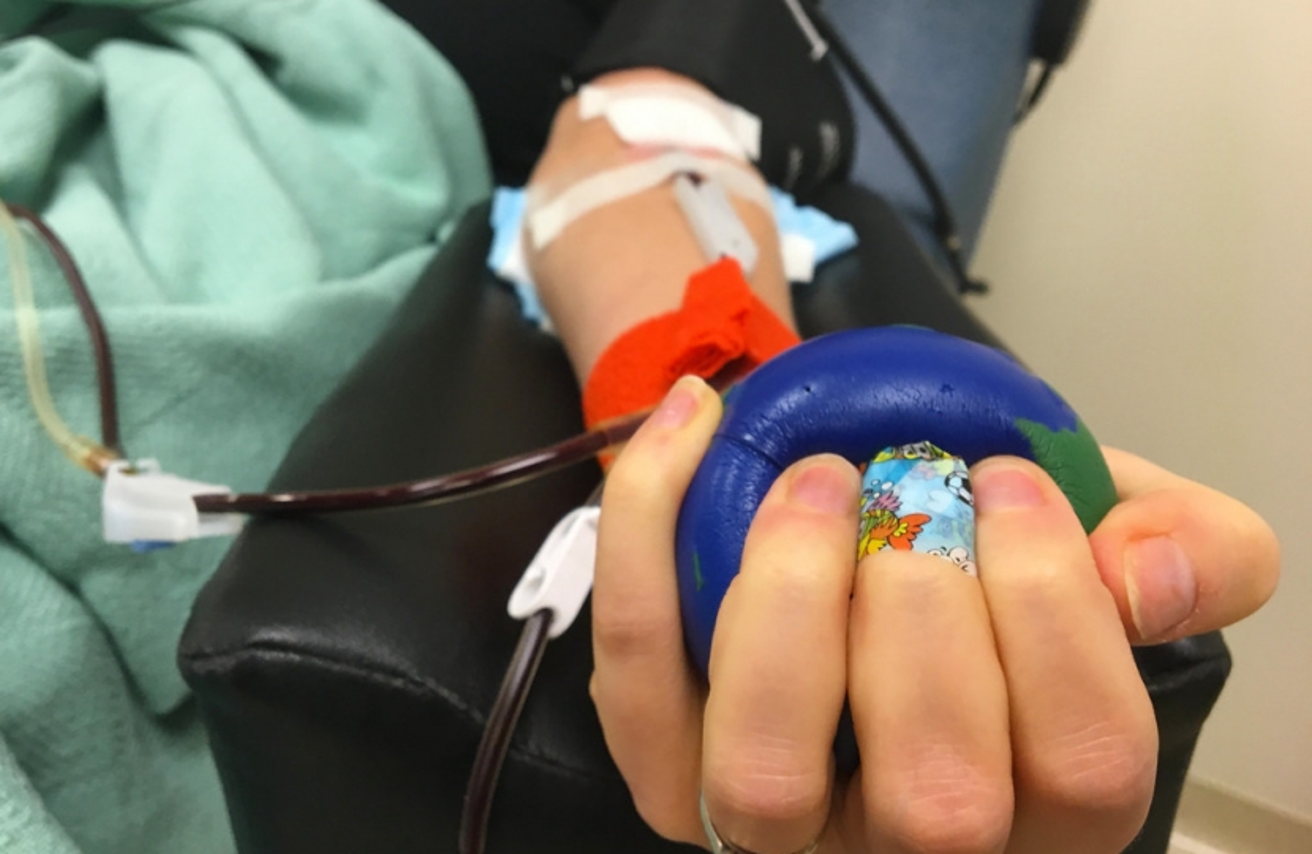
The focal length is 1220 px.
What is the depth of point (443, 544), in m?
0.30
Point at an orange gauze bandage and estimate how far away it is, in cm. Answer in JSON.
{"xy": [685, 343], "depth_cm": 32.7}
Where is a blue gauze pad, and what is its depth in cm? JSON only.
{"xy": [791, 219], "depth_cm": 46.1}
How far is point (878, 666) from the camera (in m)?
0.22
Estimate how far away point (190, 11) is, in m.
0.43
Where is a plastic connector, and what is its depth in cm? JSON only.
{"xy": [157, 506], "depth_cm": 31.3}
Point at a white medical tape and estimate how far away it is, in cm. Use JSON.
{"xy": [634, 184], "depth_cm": 39.6}
